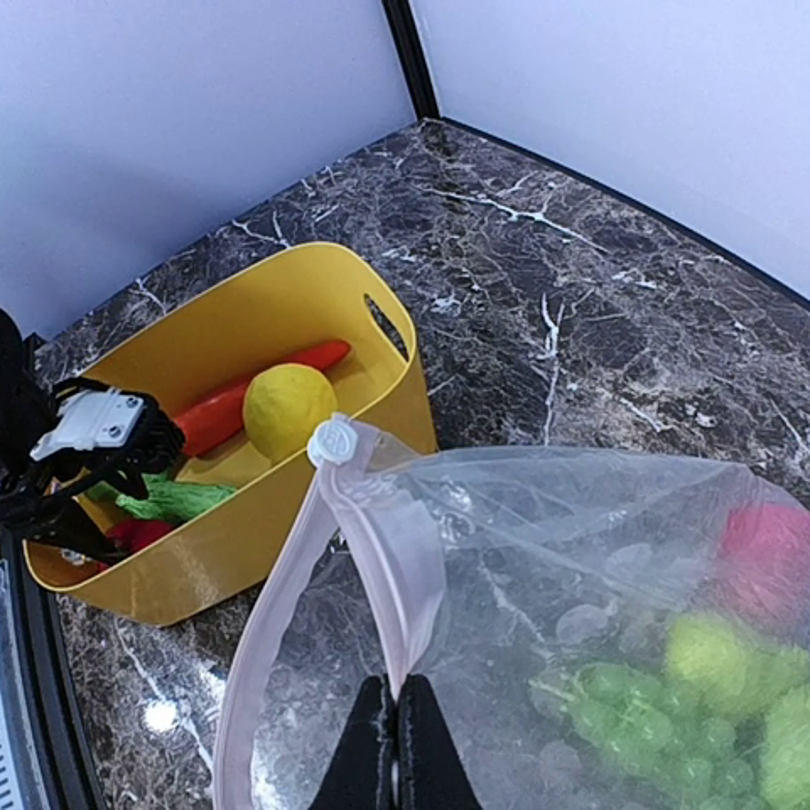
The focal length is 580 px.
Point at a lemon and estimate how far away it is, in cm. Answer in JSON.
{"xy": [287, 397], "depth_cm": 42.6}
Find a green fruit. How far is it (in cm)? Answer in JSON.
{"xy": [738, 667], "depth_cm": 23.8}
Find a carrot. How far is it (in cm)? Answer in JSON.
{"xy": [210, 422], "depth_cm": 48.1}
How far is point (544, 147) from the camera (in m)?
0.69
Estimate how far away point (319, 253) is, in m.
0.46
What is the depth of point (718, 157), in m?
0.46
